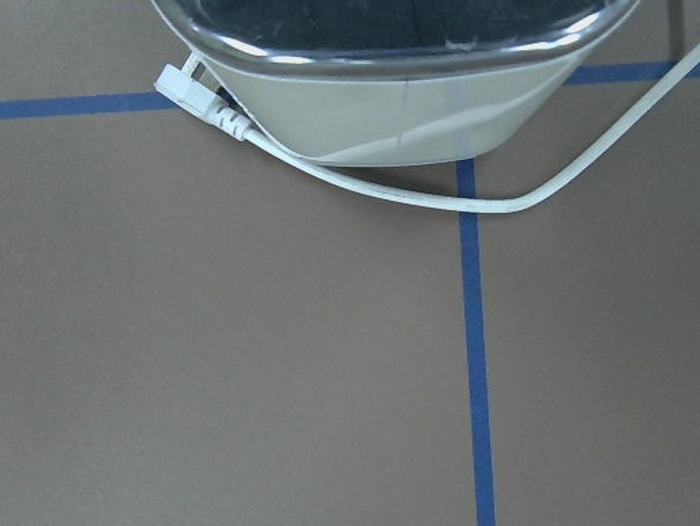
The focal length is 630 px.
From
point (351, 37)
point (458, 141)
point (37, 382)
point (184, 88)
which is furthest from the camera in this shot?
point (37, 382)

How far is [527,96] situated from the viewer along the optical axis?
210mm

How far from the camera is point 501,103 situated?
0.214 metres

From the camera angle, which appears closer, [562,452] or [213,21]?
[213,21]

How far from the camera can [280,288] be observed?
34.9 cm

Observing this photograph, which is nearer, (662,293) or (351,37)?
(351,37)

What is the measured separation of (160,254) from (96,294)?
4.2 cm

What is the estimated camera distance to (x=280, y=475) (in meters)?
0.348

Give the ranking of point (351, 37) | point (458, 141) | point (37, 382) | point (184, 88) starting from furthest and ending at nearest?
point (37, 382) > point (184, 88) > point (458, 141) > point (351, 37)

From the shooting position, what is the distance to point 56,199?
0.356 m

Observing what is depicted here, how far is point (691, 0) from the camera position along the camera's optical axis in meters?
0.340

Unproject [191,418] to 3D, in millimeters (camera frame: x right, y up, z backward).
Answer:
(-87, -86, -351)

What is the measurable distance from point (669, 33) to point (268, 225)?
0.807 ft

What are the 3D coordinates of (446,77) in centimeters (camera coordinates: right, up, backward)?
(2.7, 5.2, -17.7)

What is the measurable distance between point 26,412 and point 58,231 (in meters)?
0.102

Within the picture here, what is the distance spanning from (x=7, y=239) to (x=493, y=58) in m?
0.300

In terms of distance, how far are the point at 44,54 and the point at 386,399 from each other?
27.1 cm

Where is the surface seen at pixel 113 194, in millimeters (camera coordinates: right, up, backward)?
(-132, 38, -355)

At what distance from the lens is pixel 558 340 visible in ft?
1.120

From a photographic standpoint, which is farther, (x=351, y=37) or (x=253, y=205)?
(x=253, y=205)

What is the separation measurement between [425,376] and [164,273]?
155 mm

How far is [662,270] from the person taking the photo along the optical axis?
339mm

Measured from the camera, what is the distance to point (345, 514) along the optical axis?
1.133 feet
